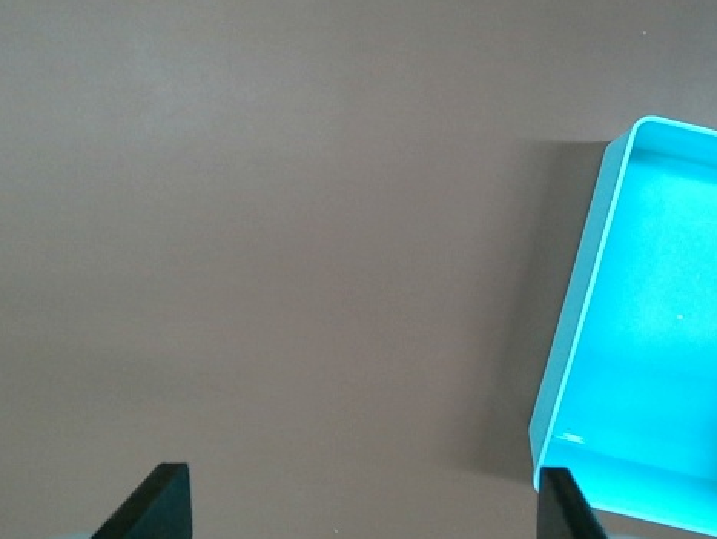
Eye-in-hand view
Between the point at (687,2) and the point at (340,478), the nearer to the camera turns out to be the point at (687,2).
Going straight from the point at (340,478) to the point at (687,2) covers 566 millimetres.
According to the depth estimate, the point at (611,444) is 569 millimetres from the camera.
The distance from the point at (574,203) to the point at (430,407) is 244 millimetres.
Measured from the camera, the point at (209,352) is 614 millimetres away.
